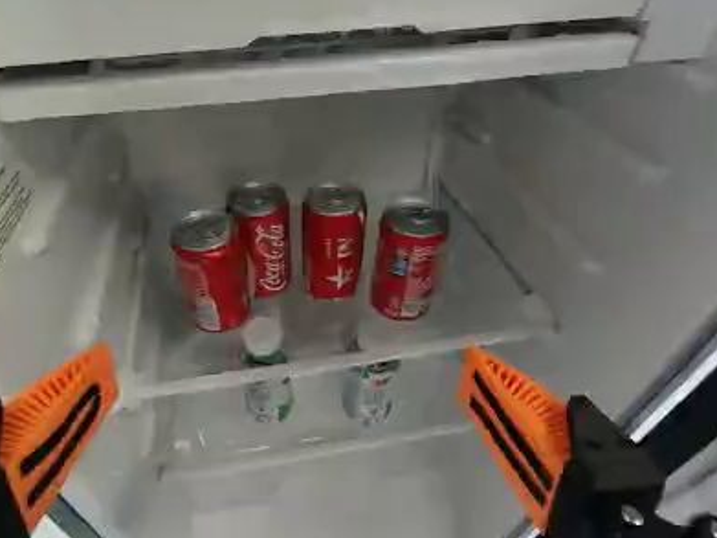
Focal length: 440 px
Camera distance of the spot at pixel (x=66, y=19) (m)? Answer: approx. 0.162 metres
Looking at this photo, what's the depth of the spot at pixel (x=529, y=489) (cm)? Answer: approx. 14.2 centimetres
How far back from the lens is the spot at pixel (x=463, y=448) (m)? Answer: approx. 0.641 metres
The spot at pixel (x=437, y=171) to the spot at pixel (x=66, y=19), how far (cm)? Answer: approx. 49.1 centimetres
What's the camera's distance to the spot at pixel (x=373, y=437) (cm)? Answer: approx. 51.7 centimetres
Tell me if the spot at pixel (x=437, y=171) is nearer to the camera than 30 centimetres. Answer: no
